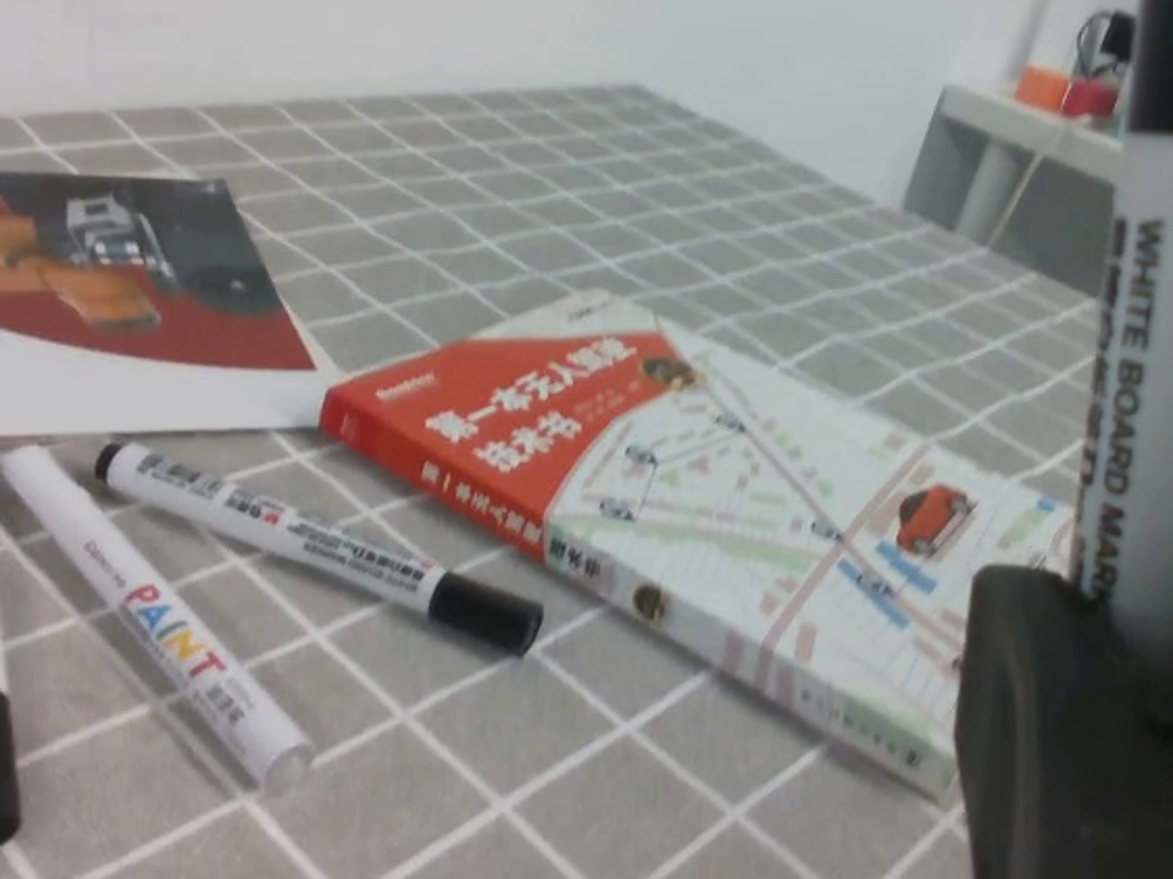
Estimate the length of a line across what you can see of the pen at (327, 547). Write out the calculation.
True size: about 14.4 cm
Edges: (101, 455), (535, 632)
Apparent size = sqrt((535 - 101)^2 + (632 - 455)^2) = 469 px
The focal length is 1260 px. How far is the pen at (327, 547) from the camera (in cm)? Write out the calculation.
Distance from the camera = focal length * true size / apparent size = 1260 * 14.4 / 469 = 38.7 cm
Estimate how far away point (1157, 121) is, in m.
0.097
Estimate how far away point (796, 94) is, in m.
1.123
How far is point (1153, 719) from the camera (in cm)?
8.5
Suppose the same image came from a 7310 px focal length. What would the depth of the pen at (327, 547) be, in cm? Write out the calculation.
Distance from the camera = focal length * true size / apparent size = 7310 * 14.4 / 469 = 224.4 cm
